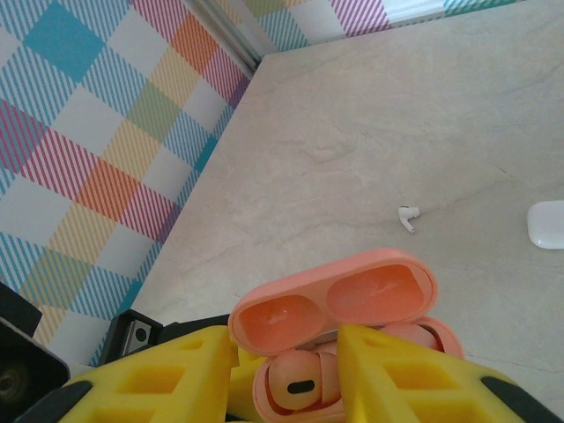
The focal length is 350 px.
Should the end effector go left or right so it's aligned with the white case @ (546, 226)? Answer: right
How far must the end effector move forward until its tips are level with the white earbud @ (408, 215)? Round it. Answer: 29 cm
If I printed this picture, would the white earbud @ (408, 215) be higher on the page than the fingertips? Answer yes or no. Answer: yes
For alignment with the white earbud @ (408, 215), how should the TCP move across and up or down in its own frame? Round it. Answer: right: 15 cm, down: 10 cm
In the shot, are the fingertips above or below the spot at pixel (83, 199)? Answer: below
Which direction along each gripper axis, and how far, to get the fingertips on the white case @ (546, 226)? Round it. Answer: right: 24 cm, down: 7 cm, forward: 20 cm
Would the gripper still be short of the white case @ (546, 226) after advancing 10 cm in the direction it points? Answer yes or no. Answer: yes
